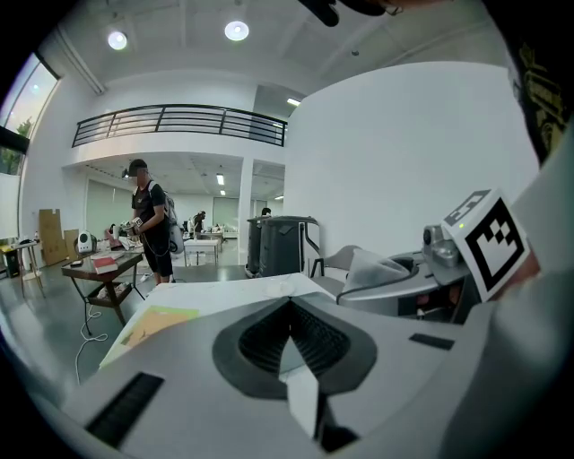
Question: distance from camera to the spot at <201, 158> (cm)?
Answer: I'd estimate 277.6 centimetres.

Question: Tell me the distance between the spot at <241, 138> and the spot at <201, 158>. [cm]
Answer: The distance is about 116.3 centimetres.

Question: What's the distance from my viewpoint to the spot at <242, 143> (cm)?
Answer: Approximately 259.4 centimetres.

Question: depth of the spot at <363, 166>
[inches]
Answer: 49.3 inches or so.

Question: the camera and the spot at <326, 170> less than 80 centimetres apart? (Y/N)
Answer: N.

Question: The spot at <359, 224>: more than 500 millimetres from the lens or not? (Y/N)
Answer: Y.

